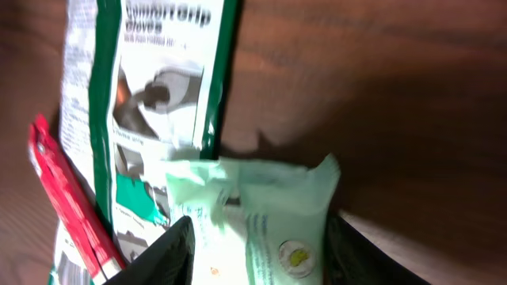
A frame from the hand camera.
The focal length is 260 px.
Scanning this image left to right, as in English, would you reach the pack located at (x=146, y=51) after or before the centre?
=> before
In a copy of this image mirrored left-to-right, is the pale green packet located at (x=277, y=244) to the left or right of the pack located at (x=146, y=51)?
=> left
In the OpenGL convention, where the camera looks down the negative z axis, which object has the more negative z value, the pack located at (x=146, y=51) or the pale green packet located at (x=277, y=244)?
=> the pack
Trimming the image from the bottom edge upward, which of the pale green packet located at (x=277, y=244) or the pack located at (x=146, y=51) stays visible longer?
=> the pack
